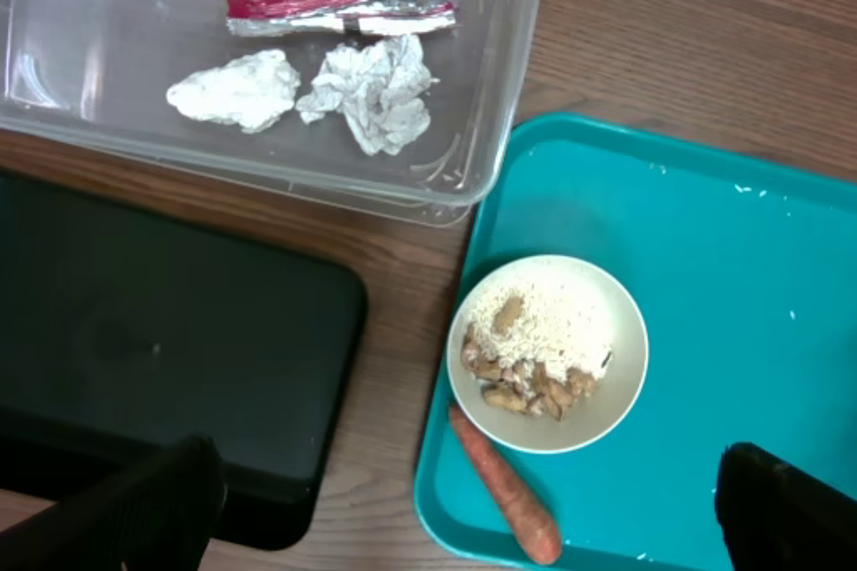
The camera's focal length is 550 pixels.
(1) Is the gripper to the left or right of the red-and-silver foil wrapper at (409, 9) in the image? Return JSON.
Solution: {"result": "right"}
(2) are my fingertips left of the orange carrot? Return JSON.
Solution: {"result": true}
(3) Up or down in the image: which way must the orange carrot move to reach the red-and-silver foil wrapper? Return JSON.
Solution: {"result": "up"}
